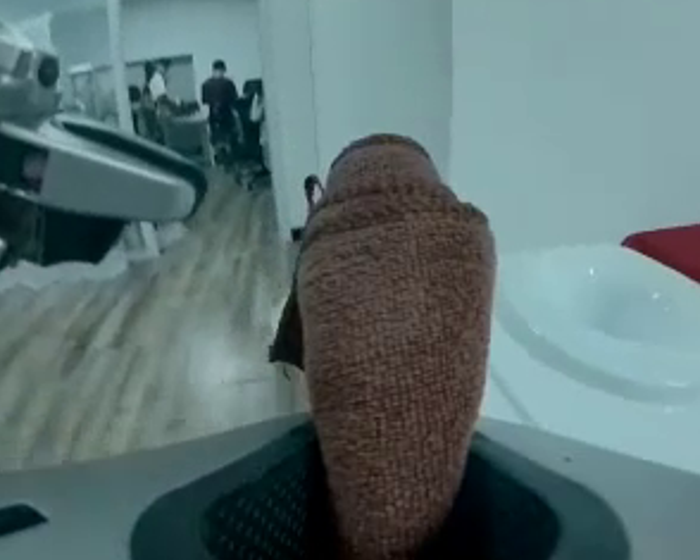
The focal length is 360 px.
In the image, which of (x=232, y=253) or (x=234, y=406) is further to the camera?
(x=232, y=253)

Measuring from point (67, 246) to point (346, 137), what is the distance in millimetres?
1032

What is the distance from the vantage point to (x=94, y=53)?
5.578 feet

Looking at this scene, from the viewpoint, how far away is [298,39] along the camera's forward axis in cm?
184.3

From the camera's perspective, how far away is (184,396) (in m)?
1.295

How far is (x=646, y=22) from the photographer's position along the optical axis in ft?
1.249

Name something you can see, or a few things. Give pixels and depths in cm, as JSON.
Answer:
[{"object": "brown cloth", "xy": [394, 313], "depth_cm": 7.0}]

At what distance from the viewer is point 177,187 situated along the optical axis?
177 millimetres

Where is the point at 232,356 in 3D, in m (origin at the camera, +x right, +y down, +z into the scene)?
(-0.497, 0.326, 1.500)

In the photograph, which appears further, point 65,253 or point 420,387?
point 65,253

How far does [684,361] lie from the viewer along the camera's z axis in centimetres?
16.6

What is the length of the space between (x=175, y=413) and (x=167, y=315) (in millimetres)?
676

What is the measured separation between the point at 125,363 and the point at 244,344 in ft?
1.739

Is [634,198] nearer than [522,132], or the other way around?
[522,132]

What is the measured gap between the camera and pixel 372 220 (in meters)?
0.075

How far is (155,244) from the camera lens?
2379 mm

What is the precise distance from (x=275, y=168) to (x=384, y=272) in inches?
95.05

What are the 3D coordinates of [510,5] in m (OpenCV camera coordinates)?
(0.201, -0.346, 0.350)
